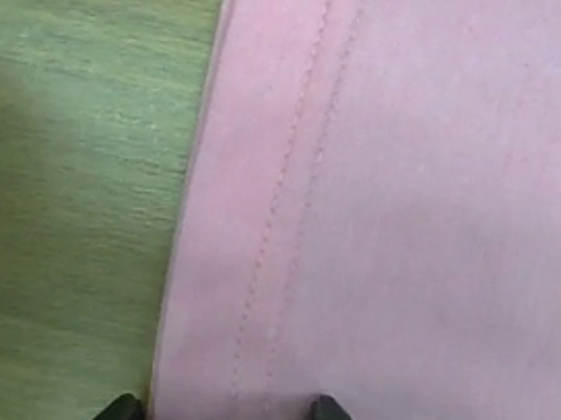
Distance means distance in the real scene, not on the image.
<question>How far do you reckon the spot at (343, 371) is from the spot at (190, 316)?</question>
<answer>30 mm</answer>
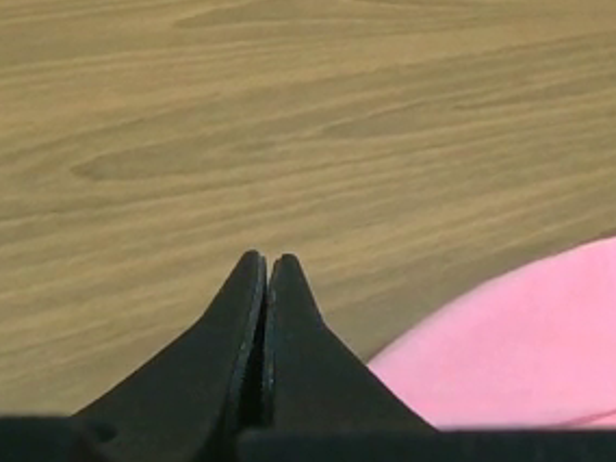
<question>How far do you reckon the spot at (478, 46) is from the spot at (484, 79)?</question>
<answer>21 mm</answer>
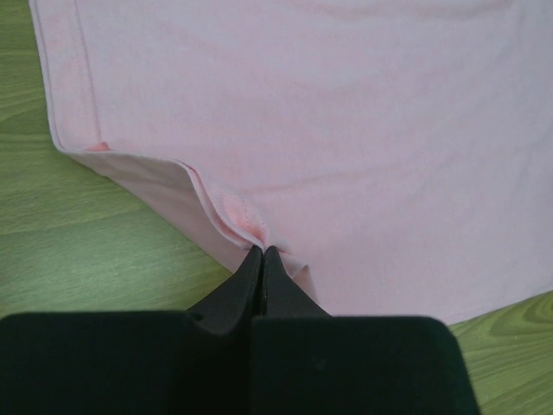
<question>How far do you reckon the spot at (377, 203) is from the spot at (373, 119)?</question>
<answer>67 mm</answer>
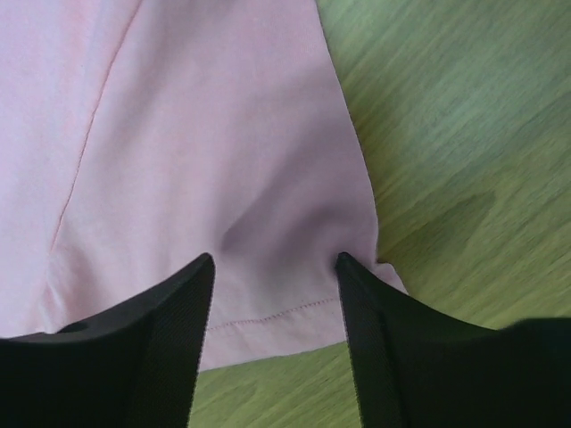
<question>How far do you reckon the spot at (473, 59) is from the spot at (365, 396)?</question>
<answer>112 mm</answer>
